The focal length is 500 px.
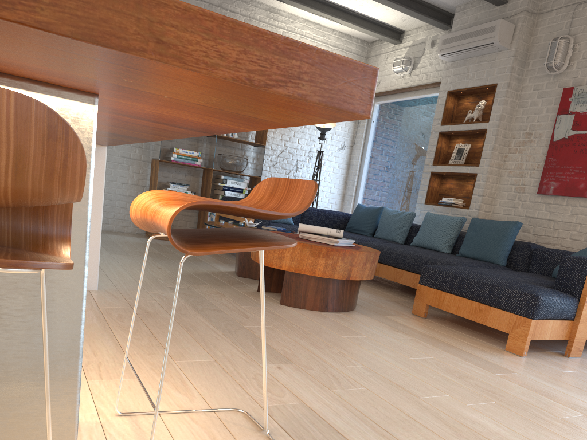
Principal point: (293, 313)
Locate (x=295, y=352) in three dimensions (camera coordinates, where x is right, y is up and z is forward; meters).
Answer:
(0.01, -0.19, 2.42)

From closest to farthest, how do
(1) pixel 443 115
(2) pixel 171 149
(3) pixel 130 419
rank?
(3) pixel 130 419
(1) pixel 443 115
(2) pixel 171 149

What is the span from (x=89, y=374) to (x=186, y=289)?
5.66ft

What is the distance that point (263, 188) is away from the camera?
58.1 inches

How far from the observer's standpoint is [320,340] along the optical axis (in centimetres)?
270

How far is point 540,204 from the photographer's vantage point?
15.6 ft

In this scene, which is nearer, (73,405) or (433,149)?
(73,405)

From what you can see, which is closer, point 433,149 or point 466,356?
point 466,356

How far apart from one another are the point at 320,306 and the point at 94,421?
2.13 m

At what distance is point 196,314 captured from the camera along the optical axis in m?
2.84

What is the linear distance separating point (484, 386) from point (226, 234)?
161cm

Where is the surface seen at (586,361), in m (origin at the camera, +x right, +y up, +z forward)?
(1.87, -0.31, 3.18)

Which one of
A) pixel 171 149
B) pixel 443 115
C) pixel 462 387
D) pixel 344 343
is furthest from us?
pixel 171 149

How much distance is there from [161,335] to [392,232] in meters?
3.89

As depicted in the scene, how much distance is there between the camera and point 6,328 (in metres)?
0.96

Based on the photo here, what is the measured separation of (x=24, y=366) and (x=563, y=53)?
517 centimetres

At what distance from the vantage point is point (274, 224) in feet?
18.0

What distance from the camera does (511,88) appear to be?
4.93 metres

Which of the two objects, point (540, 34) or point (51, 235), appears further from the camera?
point (540, 34)

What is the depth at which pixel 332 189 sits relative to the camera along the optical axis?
7.46 meters

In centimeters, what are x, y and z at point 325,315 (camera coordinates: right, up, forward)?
(21, -2, 331)

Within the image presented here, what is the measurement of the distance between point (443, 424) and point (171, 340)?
4.08 feet

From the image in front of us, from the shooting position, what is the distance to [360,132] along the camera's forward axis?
23.8 ft
